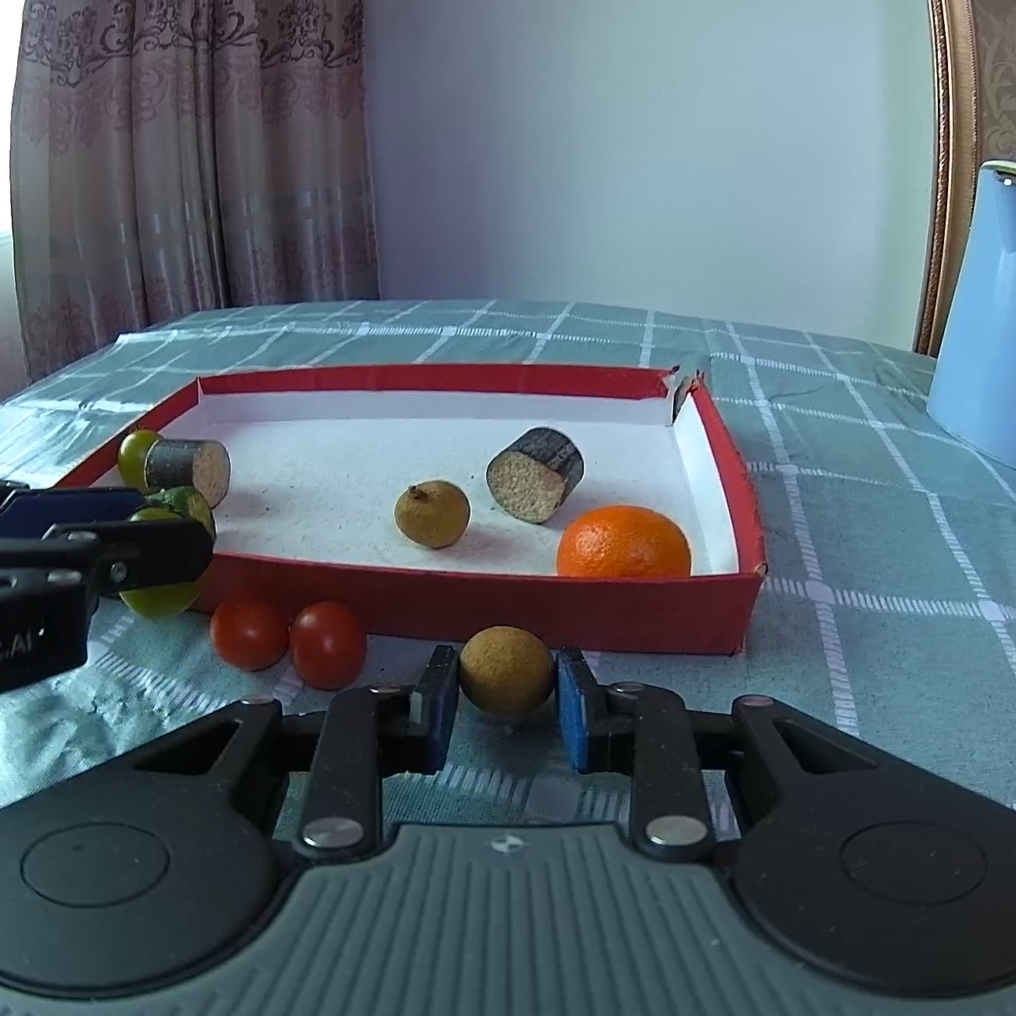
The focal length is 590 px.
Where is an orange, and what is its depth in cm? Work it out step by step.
Position in the image: (618, 541)
Edge pixels: (559, 541), (687, 541)
Span in the image = 687 - 559 = 128 px
Physical span: about 4.2 cm
Distance = focal length * physical span / span in the image = 590 * 4.2 / 128 = 19.4 cm
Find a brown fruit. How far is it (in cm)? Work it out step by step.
Position in the image: (431, 513)
Edge pixels: (400, 496), (465, 528)
Span in the image = sqrt((465 - 400)^2 + (528 - 496)^2) = 72 px
Physical span: about 2.9 cm
Distance = focal length * physical span / span in the image = 590 * 2.9 / 72 = 23.8 cm
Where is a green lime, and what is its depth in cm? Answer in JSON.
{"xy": [131, 453], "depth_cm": 26.9}
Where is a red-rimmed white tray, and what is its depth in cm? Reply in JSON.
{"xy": [327, 446], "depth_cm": 32.3}
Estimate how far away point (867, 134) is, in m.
0.700
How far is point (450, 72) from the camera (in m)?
1.004
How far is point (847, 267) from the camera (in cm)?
84.8
